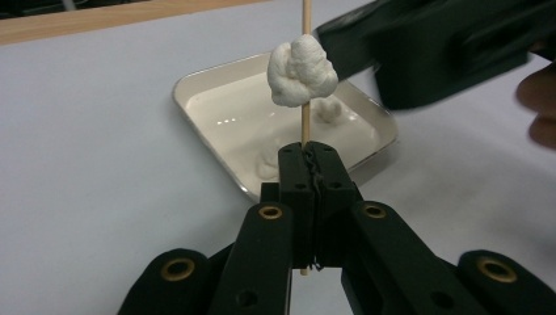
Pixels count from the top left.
Prompt: Please verify whether the lens is less than 36 centimetres from the dish at (197, 99).
Response: yes

Prompt: Please verify whether the lens is less than 10 centimetres from pixel (430, 288).
Response: yes

Prompt: Please verify whether the lens is less than 50 centimetres from pixel (252, 202).
Response: yes

